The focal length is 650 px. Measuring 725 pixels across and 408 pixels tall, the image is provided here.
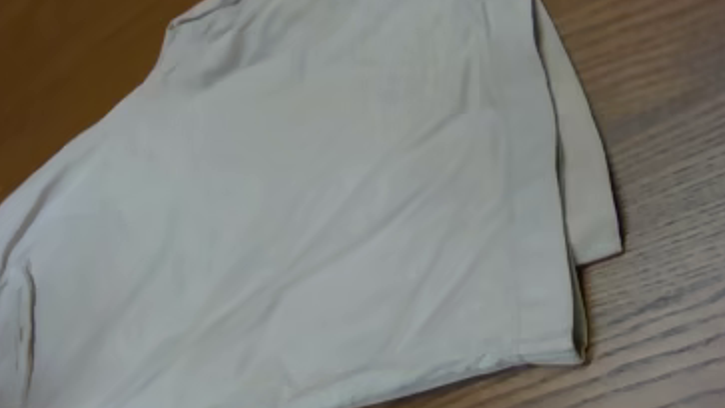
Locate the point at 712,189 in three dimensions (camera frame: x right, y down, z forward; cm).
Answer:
(15.8, -0.7, 29.7)

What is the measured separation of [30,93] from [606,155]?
23.03 inches

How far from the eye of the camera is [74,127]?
603 millimetres

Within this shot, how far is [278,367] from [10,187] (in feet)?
1.38

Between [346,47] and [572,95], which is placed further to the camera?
[346,47]

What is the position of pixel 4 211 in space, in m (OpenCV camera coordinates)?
(-0.307, 0.006, 0.546)

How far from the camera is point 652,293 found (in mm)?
299

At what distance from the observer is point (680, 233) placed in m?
0.30

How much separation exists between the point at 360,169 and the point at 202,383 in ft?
0.54

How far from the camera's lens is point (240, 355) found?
392 millimetres

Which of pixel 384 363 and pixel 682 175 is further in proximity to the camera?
pixel 384 363

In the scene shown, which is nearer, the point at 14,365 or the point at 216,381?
the point at 216,381

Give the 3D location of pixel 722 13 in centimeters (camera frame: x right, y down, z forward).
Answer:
(17.2, -9.1, 31.4)

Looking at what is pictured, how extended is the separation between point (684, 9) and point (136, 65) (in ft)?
1.44

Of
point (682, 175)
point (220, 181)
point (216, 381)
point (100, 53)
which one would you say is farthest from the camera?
point (100, 53)

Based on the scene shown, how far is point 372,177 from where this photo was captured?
385 mm

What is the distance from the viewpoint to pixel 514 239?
322 millimetres

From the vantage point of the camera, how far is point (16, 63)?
0.70 metres

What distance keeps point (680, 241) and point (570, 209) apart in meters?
0.05

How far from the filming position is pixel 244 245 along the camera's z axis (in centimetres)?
42.4

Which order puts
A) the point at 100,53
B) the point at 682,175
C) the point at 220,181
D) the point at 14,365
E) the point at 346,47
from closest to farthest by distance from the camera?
1. the point at 682,175
2. the point at 346,47
3. the point at 220,181
4. the point at 14,365
5. the point at 100,53

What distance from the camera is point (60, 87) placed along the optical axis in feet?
2.09

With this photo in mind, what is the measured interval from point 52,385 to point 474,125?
0.36 meters
